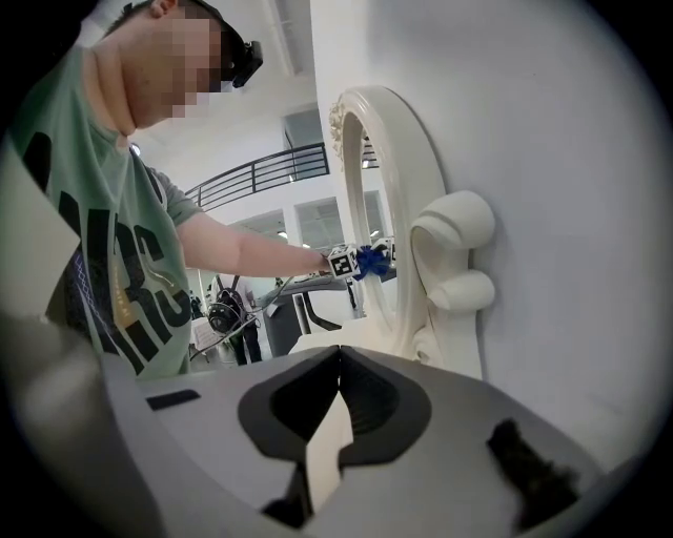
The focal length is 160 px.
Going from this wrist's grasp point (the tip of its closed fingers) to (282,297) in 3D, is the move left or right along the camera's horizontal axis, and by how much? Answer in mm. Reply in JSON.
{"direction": "left", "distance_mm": 372}

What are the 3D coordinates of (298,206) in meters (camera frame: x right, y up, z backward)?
(-0.728, 1.091, -2.708)

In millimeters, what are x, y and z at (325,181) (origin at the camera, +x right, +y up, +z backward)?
(-235, 1535, -2631)

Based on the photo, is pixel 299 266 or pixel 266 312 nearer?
pixel 299 266

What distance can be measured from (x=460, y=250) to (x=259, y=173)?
147.21 inches

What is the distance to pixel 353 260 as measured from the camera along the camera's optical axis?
446 mm

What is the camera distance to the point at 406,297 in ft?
0.55

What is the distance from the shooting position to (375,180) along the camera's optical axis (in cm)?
269.3

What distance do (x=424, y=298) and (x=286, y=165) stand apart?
11.701 ft

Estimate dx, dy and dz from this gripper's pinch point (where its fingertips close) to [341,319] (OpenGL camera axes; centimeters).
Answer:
(2.5, -31.3, -95.8)

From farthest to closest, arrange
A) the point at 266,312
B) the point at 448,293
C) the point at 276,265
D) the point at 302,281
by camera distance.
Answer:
the point at 302,281 → the point at 266,312 → the point at 276,265 → the point at 448,293

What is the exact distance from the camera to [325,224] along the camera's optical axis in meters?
3.38

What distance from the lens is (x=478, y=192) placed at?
0.09 metres

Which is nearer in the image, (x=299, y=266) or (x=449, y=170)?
(x=449, y=170)

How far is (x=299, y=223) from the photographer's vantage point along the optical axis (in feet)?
9.10

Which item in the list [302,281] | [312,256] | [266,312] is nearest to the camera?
[312,256]

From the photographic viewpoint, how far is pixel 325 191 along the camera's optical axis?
8.646 feet

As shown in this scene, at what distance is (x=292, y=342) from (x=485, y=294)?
3.714ft

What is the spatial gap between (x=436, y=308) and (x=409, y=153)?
14.5cm

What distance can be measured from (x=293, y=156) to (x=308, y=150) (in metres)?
0.32

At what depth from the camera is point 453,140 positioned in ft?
0.32

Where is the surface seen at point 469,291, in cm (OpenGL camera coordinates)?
(9.7, -1.8, -9.7)

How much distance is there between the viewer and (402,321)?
0.619 ft

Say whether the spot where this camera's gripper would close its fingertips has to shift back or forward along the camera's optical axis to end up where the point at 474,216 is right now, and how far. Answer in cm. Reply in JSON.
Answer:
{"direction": "back", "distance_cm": 2.0}

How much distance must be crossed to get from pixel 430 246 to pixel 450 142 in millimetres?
99

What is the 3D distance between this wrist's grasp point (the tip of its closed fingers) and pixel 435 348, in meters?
0.10

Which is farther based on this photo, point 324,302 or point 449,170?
point 324,302
